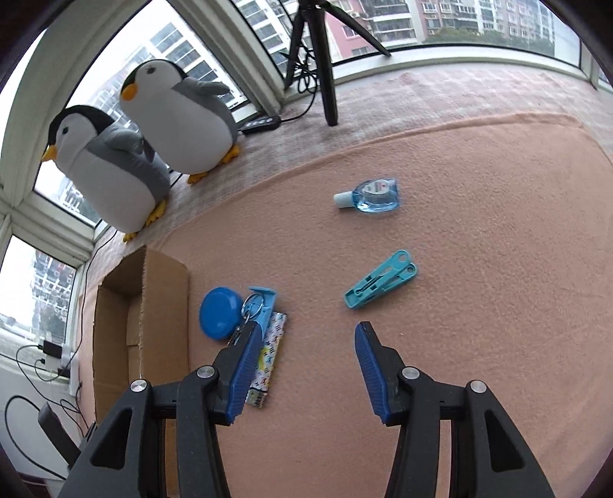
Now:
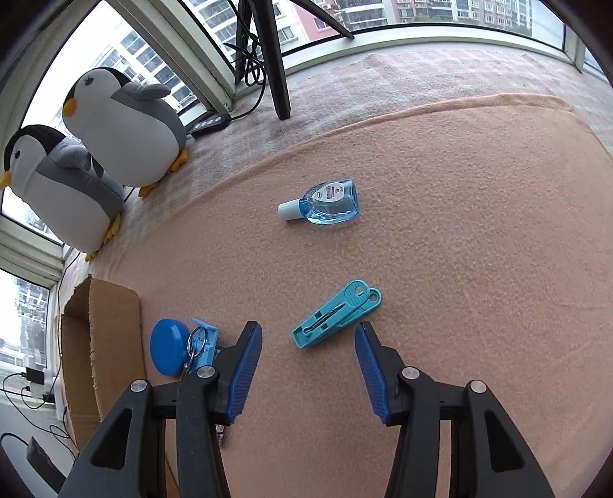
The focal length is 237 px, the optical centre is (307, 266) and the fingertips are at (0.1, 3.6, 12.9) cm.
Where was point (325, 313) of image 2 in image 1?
[374, 276]
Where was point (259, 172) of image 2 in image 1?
[313, 168]
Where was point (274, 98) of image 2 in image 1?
[324, 104]
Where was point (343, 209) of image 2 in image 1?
[387, 201]
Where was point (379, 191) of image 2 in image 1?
[415, 189]
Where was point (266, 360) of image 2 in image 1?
[316, 321]
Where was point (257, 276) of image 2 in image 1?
[313, 251]
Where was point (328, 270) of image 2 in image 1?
[374, 248]
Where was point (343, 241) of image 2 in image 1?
[386, 226]
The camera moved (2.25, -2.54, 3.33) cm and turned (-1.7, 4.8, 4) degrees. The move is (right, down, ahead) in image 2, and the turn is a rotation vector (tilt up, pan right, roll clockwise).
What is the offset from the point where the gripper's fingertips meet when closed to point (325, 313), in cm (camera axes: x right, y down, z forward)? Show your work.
Match in image 1: (374, 276)
Lens distortion: small
Corrected for the turn = (374, 276) rotated by (1.7, -4.8, -4) degrees = (353, 265)
Parallax in y = 265 - 313 = -48 px
Pixels from centre = 265 - 266 = -1 px
Depth = (focal length * move down - pixels from centre * move ahead) / parallax = (237 * (-2.54) - (-1) * 3.33) / (-48) = (-601.98 - (-3.33)) / (-48) = -598.65 / (-48) = 12.5 cm
Right of the camera = (x - centre x) * depth / focal length = (325 - 307) * 12.5 / 237 = 0.9 cm
Down from the camera = (y - centre y) * depth / focal length = (313 - 266) * 12.5 / 237 = 2.5 cm
From the fingertips = (right, down, depth) - fingertips = (0.9, 2.5, 12.5) - (0.1, 3.6, 12.9) = (0.8, -1.1, -0.4) cm
Between the fingers? maybe
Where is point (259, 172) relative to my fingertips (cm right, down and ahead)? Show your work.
Match in image 1: (313, 168)
Lens distortion: too large to triangulate
Estimated depth ≈ 20.1 cm
Right of the camera ≈ -4.4 cm
Down from the camera ≈ -8.5 cm
From the fingertips = (right, down, depth) - fingertips = (-4.4, -8.5, 20.1) - (0.1, 3.6, 12.9) = (-4.5, -12.1, 7.2) cm
Between the fingers? no
